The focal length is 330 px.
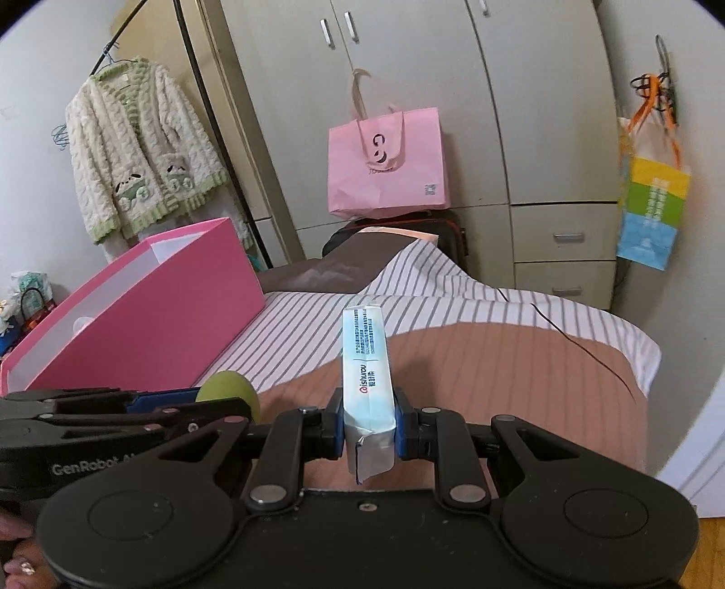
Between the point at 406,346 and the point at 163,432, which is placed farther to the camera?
the point at 406,346

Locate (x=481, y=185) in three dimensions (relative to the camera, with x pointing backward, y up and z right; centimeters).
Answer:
(-86.1, 38.1, 32.4)

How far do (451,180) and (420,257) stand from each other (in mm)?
554

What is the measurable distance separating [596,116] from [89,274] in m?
2.08

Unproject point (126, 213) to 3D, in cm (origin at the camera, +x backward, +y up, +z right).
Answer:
(-87.4, 35.6, -79.7)

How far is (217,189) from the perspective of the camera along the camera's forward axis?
1166mm

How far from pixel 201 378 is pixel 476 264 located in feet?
2.99

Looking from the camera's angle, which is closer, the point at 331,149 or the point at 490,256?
the point at 331,149

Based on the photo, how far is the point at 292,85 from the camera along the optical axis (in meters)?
0.82

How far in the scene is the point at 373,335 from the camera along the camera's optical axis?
0.505 ft

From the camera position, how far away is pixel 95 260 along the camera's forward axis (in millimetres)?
1254

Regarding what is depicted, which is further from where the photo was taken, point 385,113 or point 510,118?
point 385,113

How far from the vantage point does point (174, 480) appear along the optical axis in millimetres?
53

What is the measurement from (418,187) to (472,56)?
40.6 centimetres

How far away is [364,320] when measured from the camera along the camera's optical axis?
0.533 ft

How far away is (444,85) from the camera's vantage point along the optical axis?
71.5 cm

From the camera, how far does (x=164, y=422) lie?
11.9 centimetres

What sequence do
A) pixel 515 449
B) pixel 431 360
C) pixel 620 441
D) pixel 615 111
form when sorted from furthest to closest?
pixel 615 111
pixel 431 360
pixel 620 441
pixel 515 449

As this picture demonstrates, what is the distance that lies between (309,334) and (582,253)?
3.080ft

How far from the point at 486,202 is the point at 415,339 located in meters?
0.78

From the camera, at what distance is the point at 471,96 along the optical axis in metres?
0.71

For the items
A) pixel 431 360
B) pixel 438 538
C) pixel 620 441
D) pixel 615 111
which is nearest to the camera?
pixel 438 538

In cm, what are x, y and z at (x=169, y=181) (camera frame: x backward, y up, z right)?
(-97.5, 49.1, -69.7)
